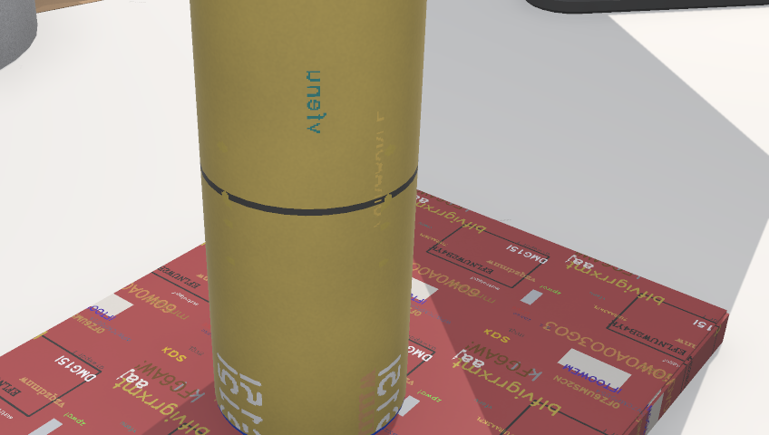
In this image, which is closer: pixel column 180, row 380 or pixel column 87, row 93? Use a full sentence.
Comparing how far pixel column 180, row 380 and pixel column 87, row 93 are from the camera, the nearer is pixel column 180, row 380.

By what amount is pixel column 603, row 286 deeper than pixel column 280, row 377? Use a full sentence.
The difference in camera distance, pixel column 603, row 286 minus pixel column 280, row 377, is 3.5 inches.

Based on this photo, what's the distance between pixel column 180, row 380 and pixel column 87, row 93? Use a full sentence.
Pixel column 180, row 380 and pixel column 87, row 93 sit about 9.4 inches from each other.

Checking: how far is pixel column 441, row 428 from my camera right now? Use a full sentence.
Seen from the camera, pixel column 441, row 428 lies at a depth of 11.3 inches.

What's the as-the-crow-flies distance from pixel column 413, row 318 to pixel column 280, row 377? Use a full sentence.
Between pixel column 413, row 318 and pixel column 280, row 377, the distance is 3.1 inches.

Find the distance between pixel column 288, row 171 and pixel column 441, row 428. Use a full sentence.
Pixel column 441, row 428 lies at a distance from pixel column 288, row 171 of about 3.8 inches.

